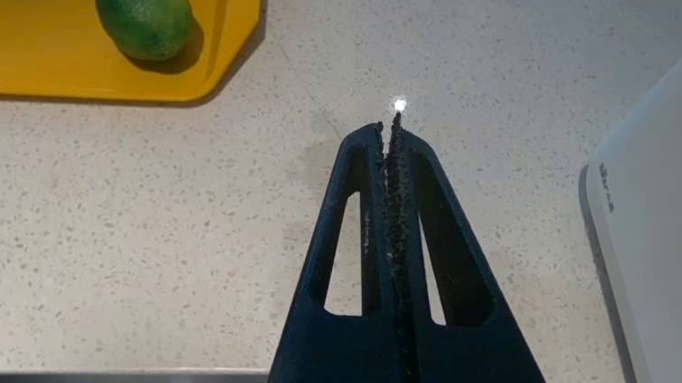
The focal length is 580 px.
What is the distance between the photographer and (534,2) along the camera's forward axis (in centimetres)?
48.2

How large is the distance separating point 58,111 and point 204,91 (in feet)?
0.338

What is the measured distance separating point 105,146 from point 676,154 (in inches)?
13.53

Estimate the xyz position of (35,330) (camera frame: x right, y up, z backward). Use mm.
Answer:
(-177, -80, -331)

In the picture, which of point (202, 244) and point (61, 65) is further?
point (61, 65)

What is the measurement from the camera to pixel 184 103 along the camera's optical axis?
41.1 centimetres

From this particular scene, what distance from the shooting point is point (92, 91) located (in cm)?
40.4

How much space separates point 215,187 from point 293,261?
0.073 m

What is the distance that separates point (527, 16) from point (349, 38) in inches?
5.87

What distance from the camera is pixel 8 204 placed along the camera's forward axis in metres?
0.365

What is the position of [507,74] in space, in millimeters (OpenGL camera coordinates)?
(125, 89, -442)

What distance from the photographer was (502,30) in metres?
0.463

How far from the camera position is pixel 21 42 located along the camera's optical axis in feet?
1.406

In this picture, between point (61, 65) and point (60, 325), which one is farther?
point (61, 65)

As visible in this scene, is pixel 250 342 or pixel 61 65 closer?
pixel 250 342

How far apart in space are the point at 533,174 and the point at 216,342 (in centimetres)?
23.5

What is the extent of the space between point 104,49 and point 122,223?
0.150 meters

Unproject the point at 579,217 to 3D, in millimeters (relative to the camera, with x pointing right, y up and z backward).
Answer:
(156, -17, -388)

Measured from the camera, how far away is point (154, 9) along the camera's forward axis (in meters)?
0.386

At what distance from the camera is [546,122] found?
42.3cm

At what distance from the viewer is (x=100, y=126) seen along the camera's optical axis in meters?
0.397

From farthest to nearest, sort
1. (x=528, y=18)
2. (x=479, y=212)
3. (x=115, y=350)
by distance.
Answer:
(x=528, y=18) → (x=479, y=212) → (x=115, y=350)

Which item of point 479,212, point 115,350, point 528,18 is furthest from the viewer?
point 528,18
